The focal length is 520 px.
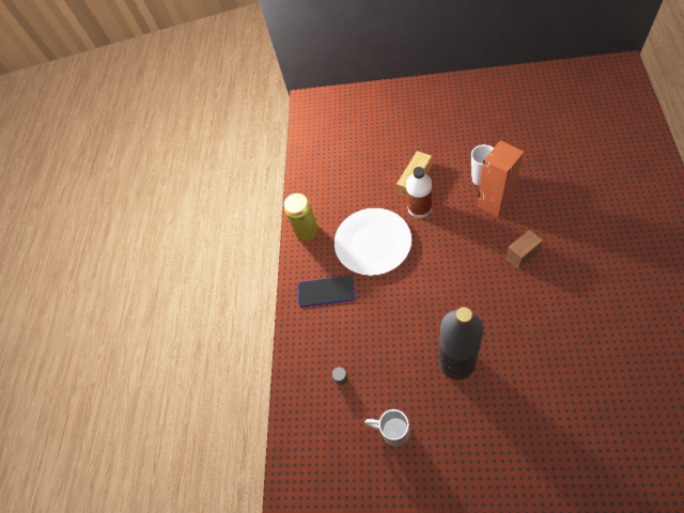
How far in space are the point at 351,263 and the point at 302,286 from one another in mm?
148

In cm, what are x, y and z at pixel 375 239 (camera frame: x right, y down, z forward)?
(9.6, -4.7, 148.2)

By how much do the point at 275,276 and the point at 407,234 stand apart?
0.957m

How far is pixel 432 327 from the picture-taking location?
1.337 m

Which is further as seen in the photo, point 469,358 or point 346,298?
point 346,298

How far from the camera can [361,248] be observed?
1.475 metres

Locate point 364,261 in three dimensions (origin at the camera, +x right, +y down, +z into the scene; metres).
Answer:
(0.064, 0.013, 1.454)

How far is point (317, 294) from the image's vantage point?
55.98 inches

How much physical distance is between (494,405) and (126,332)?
1649 mm

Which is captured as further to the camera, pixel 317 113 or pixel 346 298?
pixel 317 113

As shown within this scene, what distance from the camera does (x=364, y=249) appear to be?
1.472 m

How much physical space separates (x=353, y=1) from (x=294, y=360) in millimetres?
1047

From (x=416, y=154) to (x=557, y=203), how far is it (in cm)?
42.2

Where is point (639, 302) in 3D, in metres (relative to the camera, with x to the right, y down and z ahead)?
(0.737, 0.115, 1.288)

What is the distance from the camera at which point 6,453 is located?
2.070 metres

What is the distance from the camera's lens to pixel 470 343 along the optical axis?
1.055 m

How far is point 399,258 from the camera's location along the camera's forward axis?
1.430 metres

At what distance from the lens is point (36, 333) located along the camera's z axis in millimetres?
2316

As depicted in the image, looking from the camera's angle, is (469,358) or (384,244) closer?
(469,358)

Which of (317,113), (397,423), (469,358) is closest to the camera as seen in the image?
(469,358)

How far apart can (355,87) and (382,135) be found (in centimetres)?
24.3

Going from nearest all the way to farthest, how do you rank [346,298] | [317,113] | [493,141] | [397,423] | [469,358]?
[469,358] → [397,423] → [346,298] → [493,141] → [317,113]

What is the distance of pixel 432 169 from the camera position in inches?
62.03
